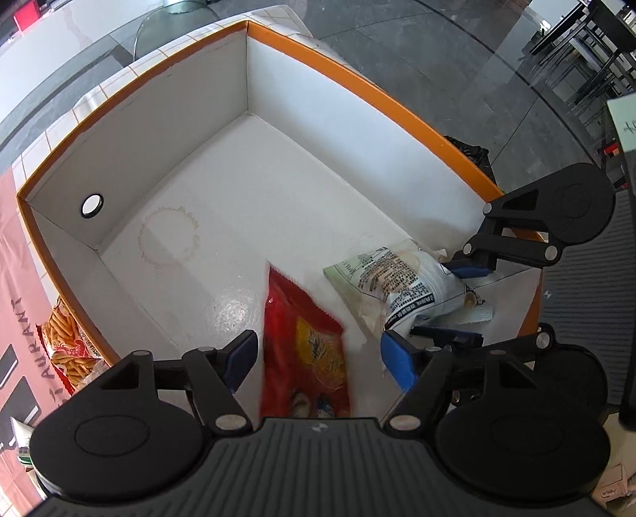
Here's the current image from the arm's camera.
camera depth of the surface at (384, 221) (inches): 10.4
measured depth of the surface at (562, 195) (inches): 4.1
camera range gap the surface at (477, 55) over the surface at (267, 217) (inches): 33.7
